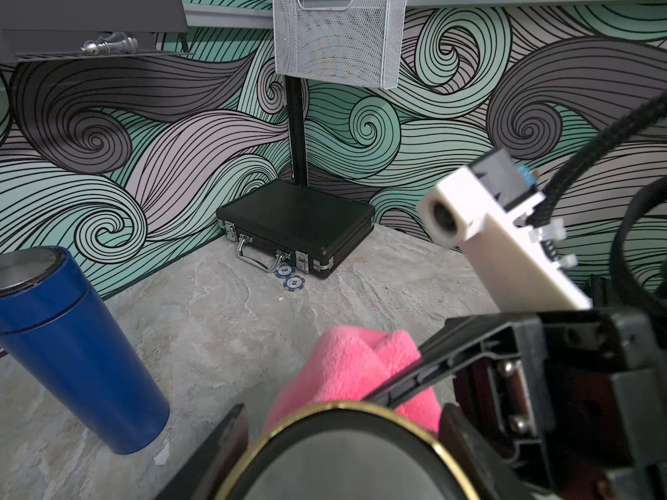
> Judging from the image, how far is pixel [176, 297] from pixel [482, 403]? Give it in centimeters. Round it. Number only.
52
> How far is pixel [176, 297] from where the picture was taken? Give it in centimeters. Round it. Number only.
51
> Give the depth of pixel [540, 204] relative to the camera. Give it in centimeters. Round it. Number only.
15
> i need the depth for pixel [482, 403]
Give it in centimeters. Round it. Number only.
13
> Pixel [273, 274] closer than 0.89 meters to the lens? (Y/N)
Y
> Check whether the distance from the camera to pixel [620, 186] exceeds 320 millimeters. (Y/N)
Y
